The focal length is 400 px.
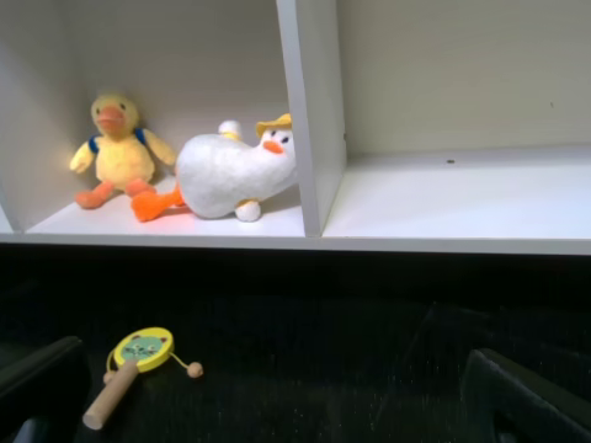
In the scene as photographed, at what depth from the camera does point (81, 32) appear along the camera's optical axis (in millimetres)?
467

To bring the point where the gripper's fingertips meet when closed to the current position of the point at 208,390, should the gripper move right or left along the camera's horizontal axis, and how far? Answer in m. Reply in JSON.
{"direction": "left", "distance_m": 0.065}

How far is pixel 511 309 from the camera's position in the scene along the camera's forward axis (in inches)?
13.91

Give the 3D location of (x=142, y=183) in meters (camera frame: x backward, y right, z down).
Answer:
(-0.445, -0.171, -0.042)

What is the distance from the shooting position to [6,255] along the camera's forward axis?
574mm

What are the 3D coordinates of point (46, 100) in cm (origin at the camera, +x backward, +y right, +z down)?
(-43.4, -27.5, -13.4)

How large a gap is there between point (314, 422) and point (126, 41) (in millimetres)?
449

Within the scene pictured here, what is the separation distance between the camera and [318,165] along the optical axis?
318 millimetres

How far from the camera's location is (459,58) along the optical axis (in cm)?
42.7

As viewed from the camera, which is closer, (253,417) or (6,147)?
(253,417)

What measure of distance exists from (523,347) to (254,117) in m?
0.354

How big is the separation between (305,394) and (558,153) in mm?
355

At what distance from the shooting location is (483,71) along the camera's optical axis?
0.429 meters

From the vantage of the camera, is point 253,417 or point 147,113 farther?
point 147,113

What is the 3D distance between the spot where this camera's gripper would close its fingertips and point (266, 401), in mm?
223

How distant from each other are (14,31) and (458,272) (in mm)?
509

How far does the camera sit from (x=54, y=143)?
44.3 cm

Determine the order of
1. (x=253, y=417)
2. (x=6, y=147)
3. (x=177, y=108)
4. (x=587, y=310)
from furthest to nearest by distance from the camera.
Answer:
(x=177, y=108), (x=6, y=147), (x=587, y=310), (x=253, y=417)

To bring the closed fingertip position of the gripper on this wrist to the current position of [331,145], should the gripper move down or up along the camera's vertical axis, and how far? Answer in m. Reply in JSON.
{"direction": "up", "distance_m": 0.101}

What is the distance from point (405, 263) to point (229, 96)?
0.904 feet

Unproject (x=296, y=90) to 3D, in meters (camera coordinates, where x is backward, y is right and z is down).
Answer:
(-0.276, 0.000, -0.090)

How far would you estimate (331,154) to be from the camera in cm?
37.4

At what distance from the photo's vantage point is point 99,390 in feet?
1.055

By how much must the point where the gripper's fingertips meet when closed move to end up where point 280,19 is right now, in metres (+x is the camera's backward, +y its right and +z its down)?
(-0.157, -0.007, -0.160)

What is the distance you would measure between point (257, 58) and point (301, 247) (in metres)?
0.237

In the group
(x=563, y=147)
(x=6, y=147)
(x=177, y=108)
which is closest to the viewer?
(x=6, y=147)

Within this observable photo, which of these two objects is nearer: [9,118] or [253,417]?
[253,417]
